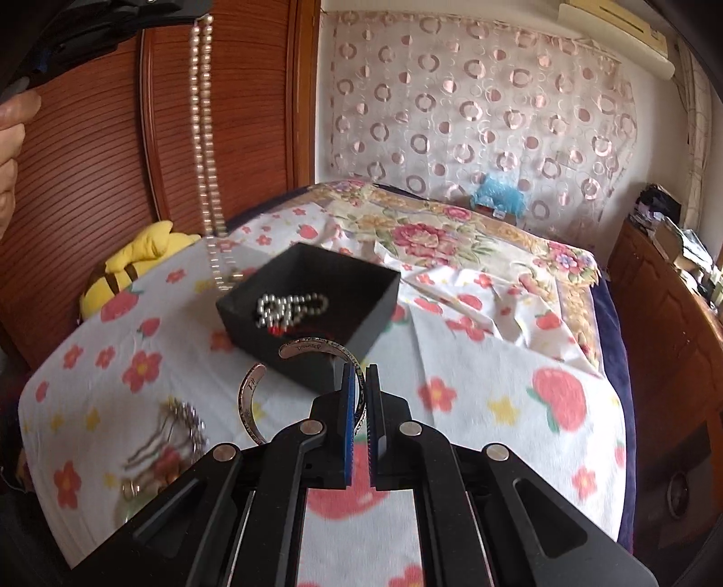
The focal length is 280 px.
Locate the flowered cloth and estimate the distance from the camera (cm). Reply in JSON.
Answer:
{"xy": [497, 407], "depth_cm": 21.8}

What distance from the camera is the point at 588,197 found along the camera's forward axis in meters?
1.30

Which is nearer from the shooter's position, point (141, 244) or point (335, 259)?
point (335, 259)

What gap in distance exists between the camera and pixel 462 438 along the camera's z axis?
0.20 m

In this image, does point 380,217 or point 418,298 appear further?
point 380,217

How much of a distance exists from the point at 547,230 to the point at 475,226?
3.064 ft

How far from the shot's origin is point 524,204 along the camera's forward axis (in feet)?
5.26

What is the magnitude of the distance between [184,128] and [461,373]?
1.04 metres

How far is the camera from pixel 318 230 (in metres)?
0.99

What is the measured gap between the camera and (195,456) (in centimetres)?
16.6

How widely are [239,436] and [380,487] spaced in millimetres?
169

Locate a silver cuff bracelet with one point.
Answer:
[246,399]

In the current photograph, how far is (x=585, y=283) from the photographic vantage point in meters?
0.86

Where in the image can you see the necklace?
(204,149)

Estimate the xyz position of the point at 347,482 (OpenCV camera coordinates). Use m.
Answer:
(-0.004, 0.051, 0.068)

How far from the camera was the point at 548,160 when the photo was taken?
135.0 centimetres

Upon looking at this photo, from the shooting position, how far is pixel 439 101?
4.817ft

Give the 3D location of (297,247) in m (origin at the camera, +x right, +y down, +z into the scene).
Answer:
(-0.071, -0.065, 0.307)

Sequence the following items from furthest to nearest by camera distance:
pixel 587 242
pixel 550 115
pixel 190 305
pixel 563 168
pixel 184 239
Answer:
pixel 587 242 → pixel 563 168 → pixel 550 115 → pixel 184 239 → pixel 190 305

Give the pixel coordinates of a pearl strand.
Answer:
[289,305]

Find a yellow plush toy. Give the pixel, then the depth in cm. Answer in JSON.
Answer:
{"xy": [131, 267], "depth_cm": 50.3}

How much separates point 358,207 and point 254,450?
123.5cm
